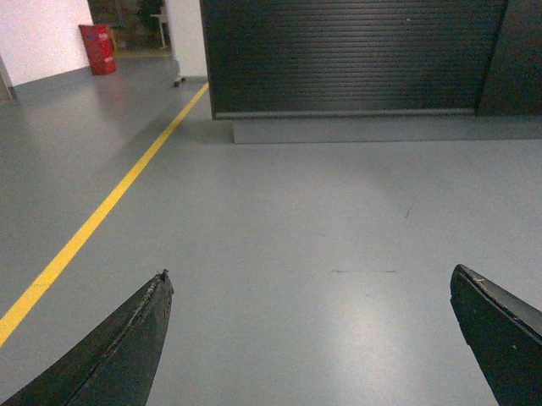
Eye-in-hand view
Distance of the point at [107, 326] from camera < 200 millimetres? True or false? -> true
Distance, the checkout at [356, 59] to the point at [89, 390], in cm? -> about 175.9 centimetres
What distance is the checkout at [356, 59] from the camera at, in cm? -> about 160.6 centimetres
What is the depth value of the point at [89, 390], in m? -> about 0.063 metres
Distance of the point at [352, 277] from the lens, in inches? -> about 36.1 inches
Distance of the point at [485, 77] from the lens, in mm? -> about 1679 millimetres
